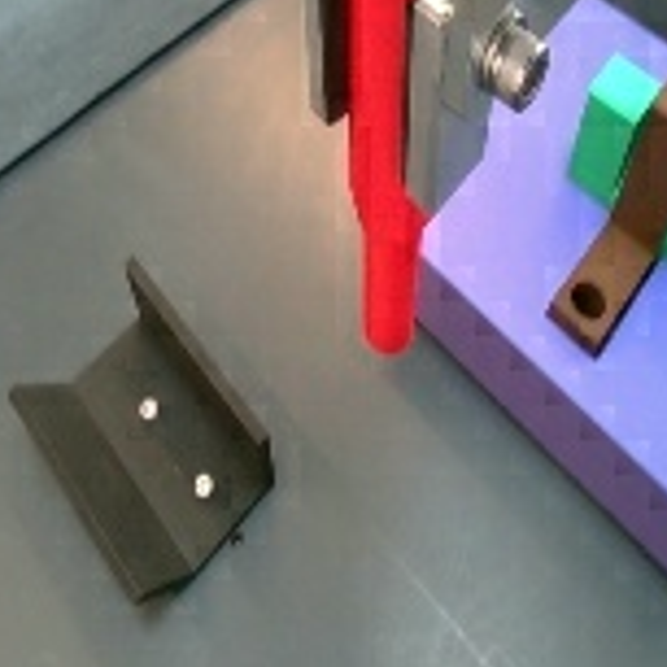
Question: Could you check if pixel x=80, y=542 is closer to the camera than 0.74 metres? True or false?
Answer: true

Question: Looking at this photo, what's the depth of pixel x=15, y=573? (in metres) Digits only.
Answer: 0.378

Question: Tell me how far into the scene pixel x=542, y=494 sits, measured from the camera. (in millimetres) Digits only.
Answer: 391

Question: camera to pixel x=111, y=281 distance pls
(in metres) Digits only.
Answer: 0.454

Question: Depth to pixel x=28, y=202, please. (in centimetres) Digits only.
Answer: 48.2

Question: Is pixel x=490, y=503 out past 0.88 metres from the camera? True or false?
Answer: false

